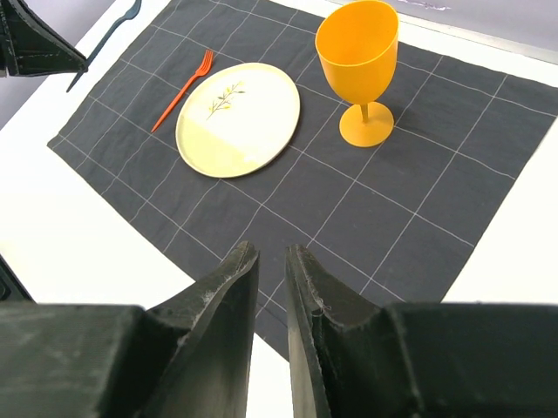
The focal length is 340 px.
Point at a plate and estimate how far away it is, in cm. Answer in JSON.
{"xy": [239, 117], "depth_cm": 54.5}
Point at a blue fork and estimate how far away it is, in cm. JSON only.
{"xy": [132, 15], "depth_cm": 73.3}
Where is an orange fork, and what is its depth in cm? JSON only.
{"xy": [204, 67], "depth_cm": 61.1}
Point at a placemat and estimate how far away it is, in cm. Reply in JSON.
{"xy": [394, 215], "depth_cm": 42.7}
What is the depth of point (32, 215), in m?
0.62
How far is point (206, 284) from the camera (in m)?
0.09
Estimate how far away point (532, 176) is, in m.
0.40
